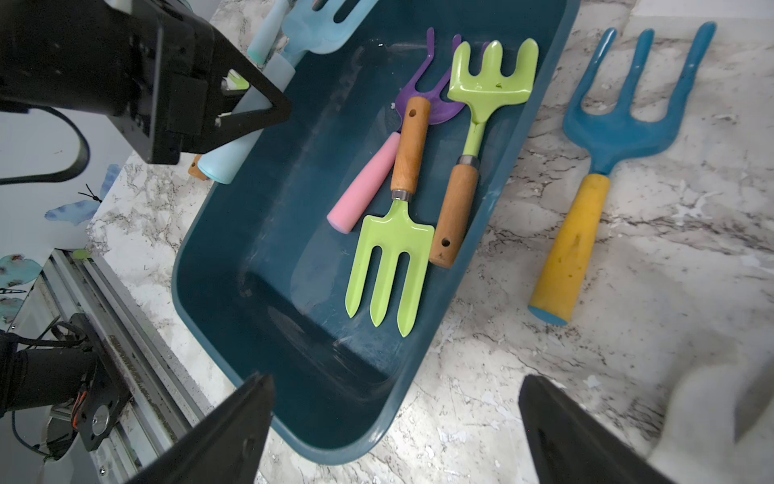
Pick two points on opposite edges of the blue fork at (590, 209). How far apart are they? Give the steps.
Physical size ≈ 21.6 cm
Edge pixels: (549, 323), (653, 35)
Size in the image = sqrt((653 - 549)^2 + (323 - 35)^2) = 306 px
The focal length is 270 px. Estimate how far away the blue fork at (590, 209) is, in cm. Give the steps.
Depth = focal length * physical size / size in the image = 270 * 21.6 / 306 = 19.1 cm
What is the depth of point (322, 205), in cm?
29.0
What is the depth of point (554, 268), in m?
0.180
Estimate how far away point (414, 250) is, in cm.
22.5
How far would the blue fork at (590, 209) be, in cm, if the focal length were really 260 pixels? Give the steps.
Depth = focal length * physical size / size in the image = 260 * 21.6 / 306 = 18.4 cm
